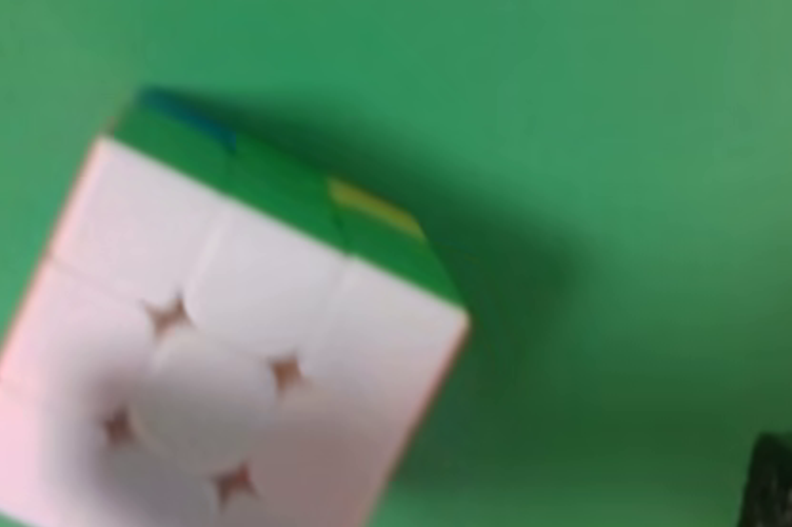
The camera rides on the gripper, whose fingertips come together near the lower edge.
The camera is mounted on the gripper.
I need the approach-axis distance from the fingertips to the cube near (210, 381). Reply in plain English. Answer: The approach-axis offset between the TCP and the cube near (210, 381) is 3.7cm.
